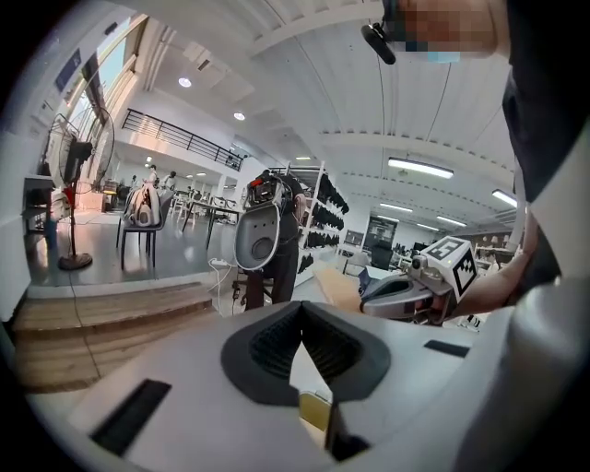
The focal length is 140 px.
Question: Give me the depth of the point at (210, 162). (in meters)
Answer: 5.336 meters

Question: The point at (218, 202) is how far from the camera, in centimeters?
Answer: 570.3 centimeters

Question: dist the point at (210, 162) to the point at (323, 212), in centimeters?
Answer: 615.7 centimeters

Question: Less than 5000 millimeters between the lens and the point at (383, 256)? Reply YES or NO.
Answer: YES

